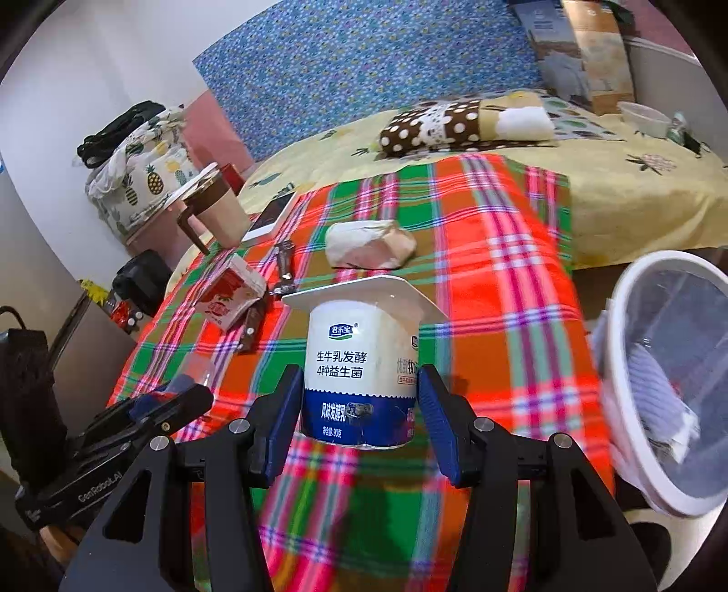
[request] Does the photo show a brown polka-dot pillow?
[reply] Yes
